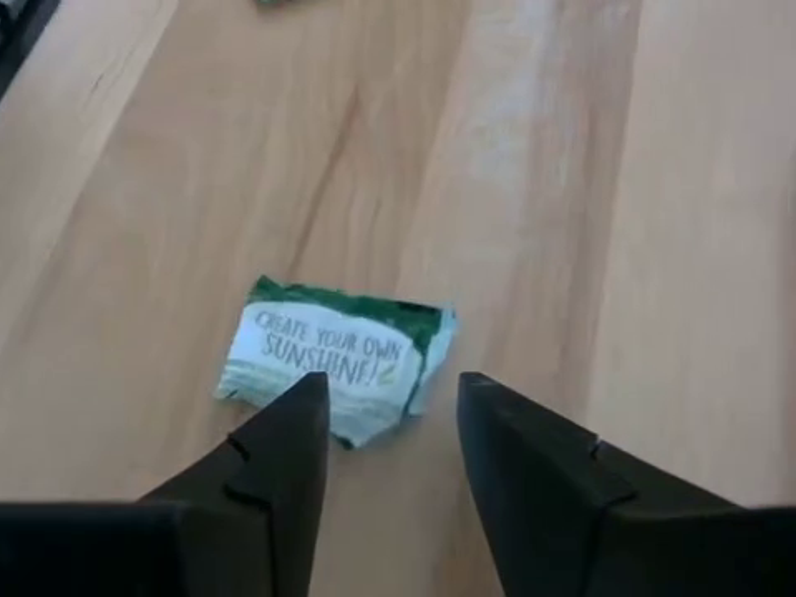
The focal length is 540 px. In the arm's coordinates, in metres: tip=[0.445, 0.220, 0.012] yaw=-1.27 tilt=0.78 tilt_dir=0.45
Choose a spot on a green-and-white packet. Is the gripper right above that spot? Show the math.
Green-and-white packet: pixel (332, 352)
Going straight down, the gripper lands at: (394, 403)
Gap right in the picture ≈ -0.014 m
Gap up in the picture ≈ 0.013 m
Picture right, in the arm's axes = (cos(yaw), sin(yaw)) = (cos(-1.27), sin(-1.27)) = (0.296, -0.955)
Picture up, in the arm's axes = (-sin(yaw), cos(yaw)) = (0.955, 0.296)
Move = gap right * picture right + gap up * picture up = -0.014 * (0.296, -0.955) + 0.013 * (0.955, 0.296) = (0.008, 0.017) m
New position = tip + move = (0.445, 0.220) + (0.008, 0.017) = (0.453, 0.237) m
Length of the move = sqrt(0.008^2 + 0.017^2) = 0.019 m
Lined up (within 0.02 m)? 0.019 < 0.02, so yes
